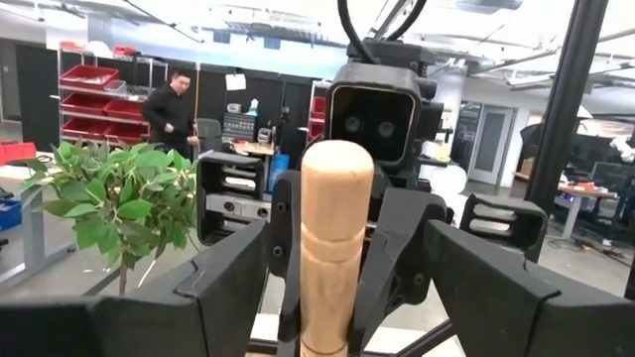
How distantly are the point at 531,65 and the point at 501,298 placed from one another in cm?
630.7

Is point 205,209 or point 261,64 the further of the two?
point 261,64

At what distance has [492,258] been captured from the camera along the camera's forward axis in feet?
0.242

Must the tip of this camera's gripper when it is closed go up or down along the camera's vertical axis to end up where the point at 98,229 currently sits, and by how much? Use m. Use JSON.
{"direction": "down", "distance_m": 0.042}

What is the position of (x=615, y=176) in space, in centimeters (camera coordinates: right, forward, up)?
(420.3, 452.0, 7.6)

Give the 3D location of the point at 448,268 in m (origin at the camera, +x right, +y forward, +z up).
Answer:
(0.036, 0.089, -0.024)

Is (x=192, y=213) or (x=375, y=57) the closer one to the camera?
(x=375, y=57)

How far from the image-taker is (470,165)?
5501 millimetres

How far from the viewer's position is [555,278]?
0.065m

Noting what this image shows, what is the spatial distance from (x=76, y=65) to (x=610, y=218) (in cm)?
773.2

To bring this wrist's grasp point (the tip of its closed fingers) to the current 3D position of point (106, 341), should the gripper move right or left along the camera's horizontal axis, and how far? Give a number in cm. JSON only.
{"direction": "left", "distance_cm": 3.5}

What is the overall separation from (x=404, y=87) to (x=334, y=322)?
116 millimetres

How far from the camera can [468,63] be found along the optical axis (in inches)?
211.33

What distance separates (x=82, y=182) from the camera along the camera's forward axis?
16.18 inches

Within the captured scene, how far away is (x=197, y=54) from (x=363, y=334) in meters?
5.592

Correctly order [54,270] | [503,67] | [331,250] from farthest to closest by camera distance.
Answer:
[503,67] → [54,270] → [331,250]

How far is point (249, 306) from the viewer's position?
0.283 ft

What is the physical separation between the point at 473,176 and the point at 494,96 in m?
1.385

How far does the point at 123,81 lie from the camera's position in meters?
4.391

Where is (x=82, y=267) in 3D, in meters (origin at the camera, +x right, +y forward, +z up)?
(-1.782, 2.386, -0.645)

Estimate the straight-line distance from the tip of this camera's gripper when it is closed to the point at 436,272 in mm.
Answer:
29

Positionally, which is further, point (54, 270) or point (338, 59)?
point (338, 59)

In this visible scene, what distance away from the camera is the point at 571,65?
49.3 cm

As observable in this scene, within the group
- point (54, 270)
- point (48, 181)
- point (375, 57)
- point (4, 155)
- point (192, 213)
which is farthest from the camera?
point (54, 270)

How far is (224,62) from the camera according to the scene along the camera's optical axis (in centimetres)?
498.6

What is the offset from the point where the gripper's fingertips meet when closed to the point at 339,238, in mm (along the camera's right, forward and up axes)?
(-5, -32, 5)

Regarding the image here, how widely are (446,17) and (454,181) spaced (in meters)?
2.199
